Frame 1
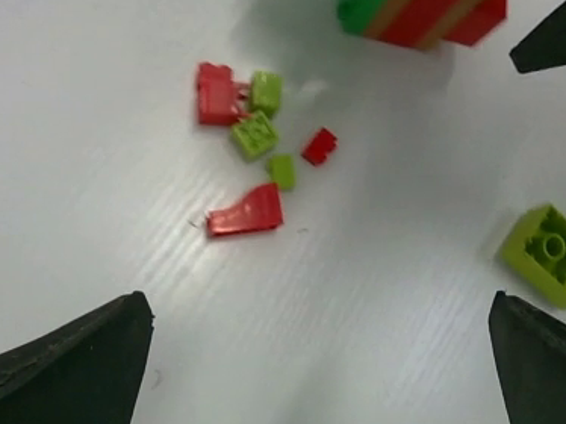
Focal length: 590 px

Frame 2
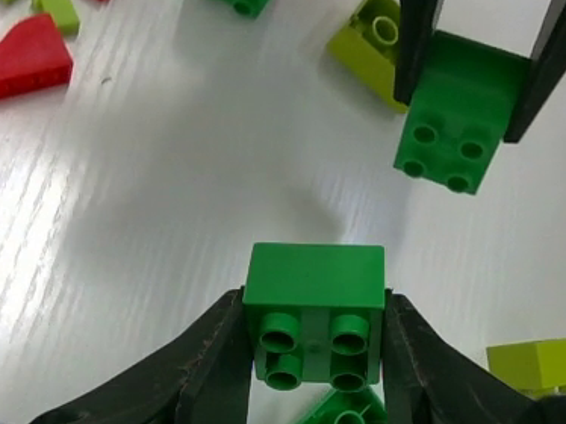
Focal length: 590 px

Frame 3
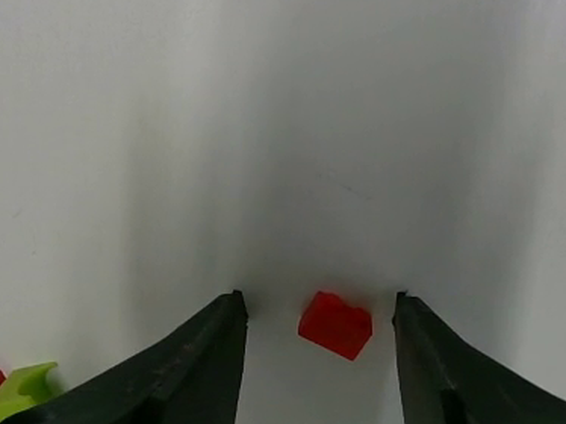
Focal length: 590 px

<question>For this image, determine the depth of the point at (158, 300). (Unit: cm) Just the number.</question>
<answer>15.3</answer>
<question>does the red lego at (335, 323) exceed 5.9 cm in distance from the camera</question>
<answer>Yes.</answer>
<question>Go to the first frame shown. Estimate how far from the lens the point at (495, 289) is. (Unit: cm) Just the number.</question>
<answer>29.6</answer>
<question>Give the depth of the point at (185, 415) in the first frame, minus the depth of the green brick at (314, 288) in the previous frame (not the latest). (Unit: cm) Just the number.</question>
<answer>12.2</answer>
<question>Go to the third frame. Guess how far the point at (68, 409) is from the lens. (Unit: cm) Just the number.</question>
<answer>8.1</answer>
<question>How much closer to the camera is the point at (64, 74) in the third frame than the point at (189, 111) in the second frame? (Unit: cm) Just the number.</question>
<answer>10.2</answer>
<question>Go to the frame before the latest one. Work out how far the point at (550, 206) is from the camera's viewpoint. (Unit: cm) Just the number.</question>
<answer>30.2</answer>
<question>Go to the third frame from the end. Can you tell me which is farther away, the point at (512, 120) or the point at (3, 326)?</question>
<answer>point at (512, 120)</answer>
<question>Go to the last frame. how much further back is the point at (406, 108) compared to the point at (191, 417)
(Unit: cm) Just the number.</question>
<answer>2.7</answer>
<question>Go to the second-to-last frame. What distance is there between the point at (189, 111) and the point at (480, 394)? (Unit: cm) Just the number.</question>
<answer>18.0</answer>
